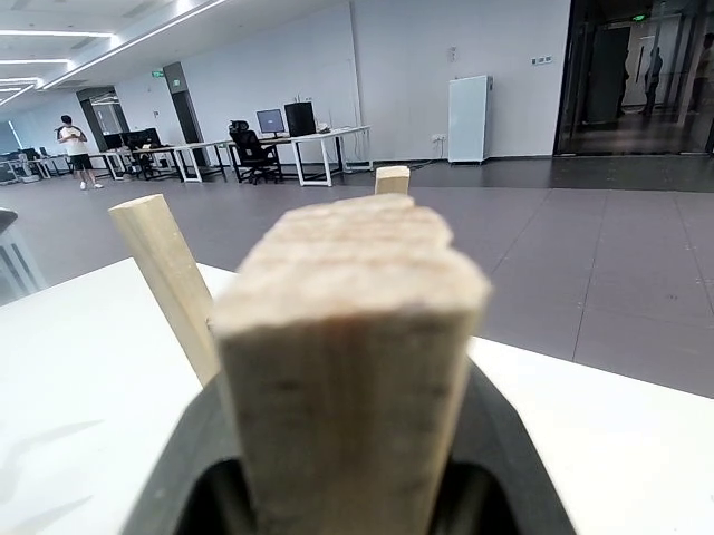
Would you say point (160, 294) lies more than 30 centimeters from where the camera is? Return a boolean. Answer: false
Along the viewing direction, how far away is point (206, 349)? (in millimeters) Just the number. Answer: 227
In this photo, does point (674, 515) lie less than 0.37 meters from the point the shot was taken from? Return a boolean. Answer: true
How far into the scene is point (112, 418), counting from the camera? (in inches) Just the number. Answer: 14.0
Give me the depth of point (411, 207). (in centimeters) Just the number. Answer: 7.7
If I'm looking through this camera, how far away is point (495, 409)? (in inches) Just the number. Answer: 2.5
